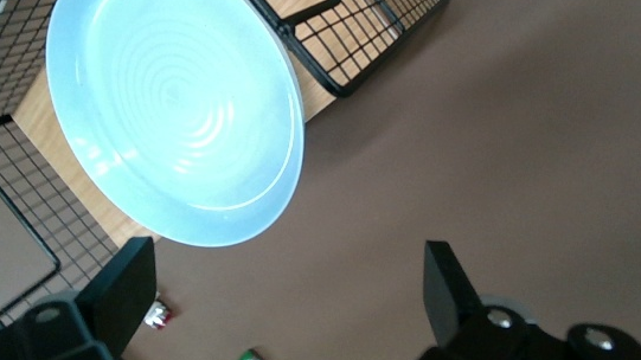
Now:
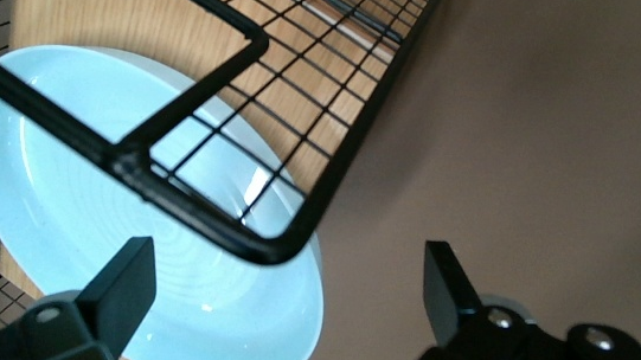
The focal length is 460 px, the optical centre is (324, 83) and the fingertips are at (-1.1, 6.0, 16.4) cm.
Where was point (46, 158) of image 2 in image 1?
[109, 34]
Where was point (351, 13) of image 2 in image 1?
[379, 2]
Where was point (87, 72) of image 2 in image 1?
out of view
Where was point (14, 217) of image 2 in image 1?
[65, 72]
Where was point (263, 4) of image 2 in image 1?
out of view
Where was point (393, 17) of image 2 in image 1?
[402, 14]
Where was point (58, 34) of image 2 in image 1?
out of view
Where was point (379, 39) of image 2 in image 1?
[392, 24]
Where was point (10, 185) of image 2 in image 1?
[71, 46]
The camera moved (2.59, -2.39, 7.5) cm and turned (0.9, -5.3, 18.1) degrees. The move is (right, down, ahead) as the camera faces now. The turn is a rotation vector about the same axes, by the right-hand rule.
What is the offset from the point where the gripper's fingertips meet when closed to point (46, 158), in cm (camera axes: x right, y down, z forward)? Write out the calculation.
Same point in image 1: (109, 34)
Lens distortion: small
Corrected for the turn = (109, 34) rotated by (-0.9, 5.3, -18.1) degrees = (155, 103)
Shift in x = 155 - 46 = 109 px
Pixels from centre = 155 - 324 = -169 px
Depth = (focal length · move right - pixels from centre · move ahead) / shift = (460 · 2.59 - (-169) · 7.5) / 109 = (1191.4 - (-1267.5)) / 109 = 2458.9 / 109 = 22.6 cm
Right of the camera = (x - centre x) · depth / focal length = (46 - 324) · 22.6 / 460 = -13.7 cm
Down from the camera = (y - centre y) · depth / focal length = (158 - 83) · 22.6 / 460 = 3.7 cm
From the fingertips = (right, down, depth) - fingertips = (-13.7, 3.7, 22.6) - (-1.1, 6.0, 16.4) = (-12.6, -2.3, 6.2) cm
Would closing now pinch that exact spot? no
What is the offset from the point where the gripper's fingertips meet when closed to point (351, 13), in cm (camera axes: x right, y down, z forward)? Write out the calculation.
Same point in image 1: (379, 2)
Lens distortion: small
Corrected for the turn = (379, 2) rotated by (-0.9, 5.3, -18.1) degrees = (395, -12)
Shift in x = 395 - 351 = 44 px
Pixels from centre = 395 - 324 = 71 px
Depth = (focal length · move right - pixels from centre · move ahead) / shift = (460 · 2.59 - 71 · 7.5) / 44 = (1191.4 - 532.5) / 44 = 658.9 / 44 = 15.0 cm
Right of the camera = (x - centre x) · depth / focal length = (351 - 324) · 15.0 / 460 = 0.9 cm
Down from the camera = (y - centre y) · depth / focal length = (13 - 83) · 15.0 / 460 = -2.3 cm
From the fingertips = (right, down, depth) - fingertips = (0.9, -2.3, 15.0) - (-1.1, 6.0, 16.4) = (2.0, -8.3, -1.4) cm
Would closing now pinch that exact spot? no
